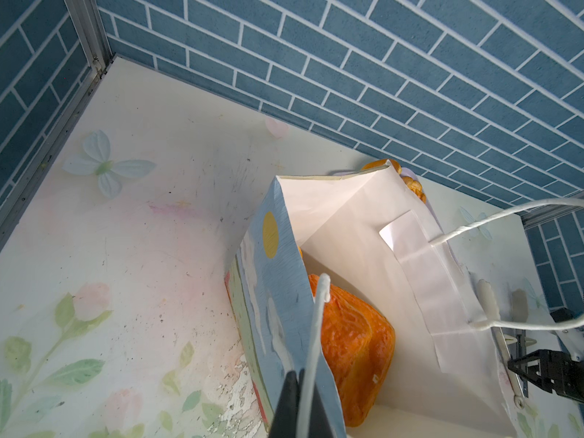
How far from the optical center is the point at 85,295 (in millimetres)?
321

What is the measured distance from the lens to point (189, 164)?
45.1 cm

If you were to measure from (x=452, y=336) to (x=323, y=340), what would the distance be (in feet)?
0.349

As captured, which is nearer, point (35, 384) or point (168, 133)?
point (35, 384)

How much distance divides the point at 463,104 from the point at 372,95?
18.8cm

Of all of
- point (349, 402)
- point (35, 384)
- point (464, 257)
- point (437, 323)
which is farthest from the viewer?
point (464, 257)

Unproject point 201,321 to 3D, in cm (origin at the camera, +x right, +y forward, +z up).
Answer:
(-13.1, 35.2, -14.0)

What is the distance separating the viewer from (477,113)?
1.723 feet

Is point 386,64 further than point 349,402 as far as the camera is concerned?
Yes

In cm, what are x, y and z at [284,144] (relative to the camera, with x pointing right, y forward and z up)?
(-1.7, 54.6, 14.7)

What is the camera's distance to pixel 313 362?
86 mm

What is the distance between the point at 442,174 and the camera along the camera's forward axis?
2.251 feet

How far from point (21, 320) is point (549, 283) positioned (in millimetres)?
1167

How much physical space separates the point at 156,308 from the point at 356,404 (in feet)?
0.921

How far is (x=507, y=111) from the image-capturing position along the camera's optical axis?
1.683 feet

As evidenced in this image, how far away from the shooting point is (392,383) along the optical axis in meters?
0.234

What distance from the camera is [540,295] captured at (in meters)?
0.645

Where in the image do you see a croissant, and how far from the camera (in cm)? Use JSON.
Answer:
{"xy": [354, 341], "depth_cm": 22.3}
